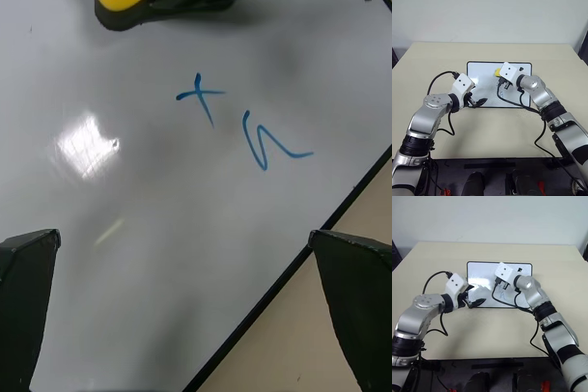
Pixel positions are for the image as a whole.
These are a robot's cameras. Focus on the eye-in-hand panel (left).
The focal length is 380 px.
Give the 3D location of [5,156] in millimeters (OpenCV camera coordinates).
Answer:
(-73, -15, 139)

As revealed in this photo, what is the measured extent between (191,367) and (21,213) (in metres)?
0.09

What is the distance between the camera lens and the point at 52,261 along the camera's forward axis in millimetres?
96

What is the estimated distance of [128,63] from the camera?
0.547 ft

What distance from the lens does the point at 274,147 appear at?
0.20m

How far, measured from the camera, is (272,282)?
0.594ft

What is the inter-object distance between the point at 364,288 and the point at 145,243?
94 millimetres

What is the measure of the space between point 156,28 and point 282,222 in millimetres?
108

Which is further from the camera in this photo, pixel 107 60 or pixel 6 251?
pixel 107 60

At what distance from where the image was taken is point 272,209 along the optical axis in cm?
19.0

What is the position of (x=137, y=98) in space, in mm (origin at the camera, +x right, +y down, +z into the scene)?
(-26, -43, 167)

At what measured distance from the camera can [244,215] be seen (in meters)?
0.18

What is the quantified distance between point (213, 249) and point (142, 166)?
0.05 meters

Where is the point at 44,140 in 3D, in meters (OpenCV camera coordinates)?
(-0.060, -0.022, 0.147)

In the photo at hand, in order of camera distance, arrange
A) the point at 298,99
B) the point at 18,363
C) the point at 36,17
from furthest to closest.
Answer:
the point at 298,99 > the point at 36,17 > the point at 18,363

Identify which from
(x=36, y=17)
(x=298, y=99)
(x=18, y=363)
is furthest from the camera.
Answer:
(x=298, y=99)

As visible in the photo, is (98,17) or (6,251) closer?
(6,251)

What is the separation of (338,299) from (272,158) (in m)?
0.11

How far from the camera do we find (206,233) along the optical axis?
0.564 feet

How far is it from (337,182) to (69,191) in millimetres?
139

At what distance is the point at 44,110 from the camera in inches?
5.87

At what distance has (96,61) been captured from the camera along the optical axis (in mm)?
161
